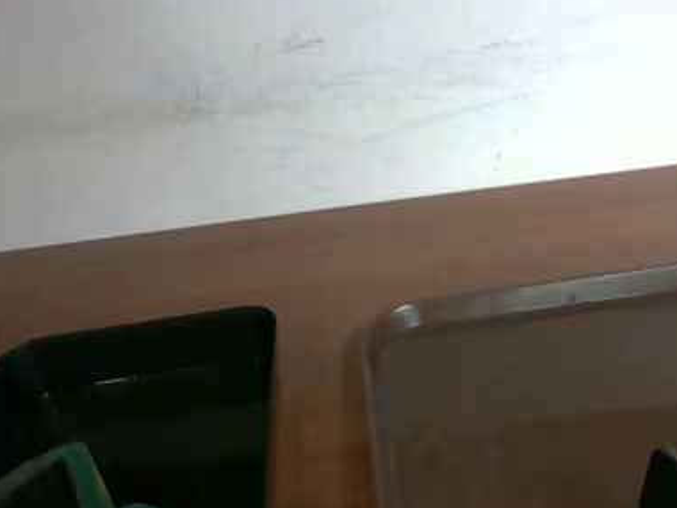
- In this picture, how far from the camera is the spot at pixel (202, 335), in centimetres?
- Roughly 39.4 centimetres from the viewpoint.
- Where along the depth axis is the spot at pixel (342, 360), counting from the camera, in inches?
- 15.4 inches.
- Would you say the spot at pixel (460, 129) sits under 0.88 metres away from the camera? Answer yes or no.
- yes
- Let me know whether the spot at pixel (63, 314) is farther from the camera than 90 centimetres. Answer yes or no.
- no
